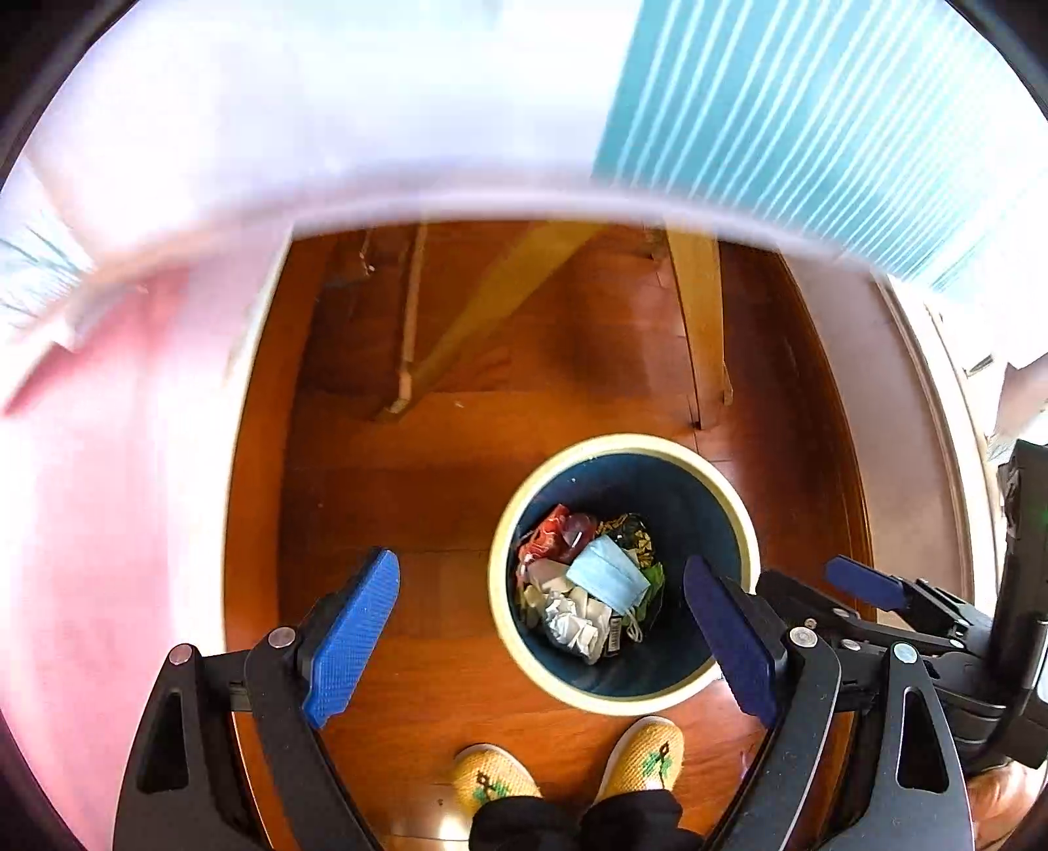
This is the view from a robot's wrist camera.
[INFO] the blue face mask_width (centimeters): 6.2
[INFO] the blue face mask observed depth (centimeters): 44.8
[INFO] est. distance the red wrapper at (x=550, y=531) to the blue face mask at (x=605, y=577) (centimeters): 8.4
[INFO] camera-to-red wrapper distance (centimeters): 46.3
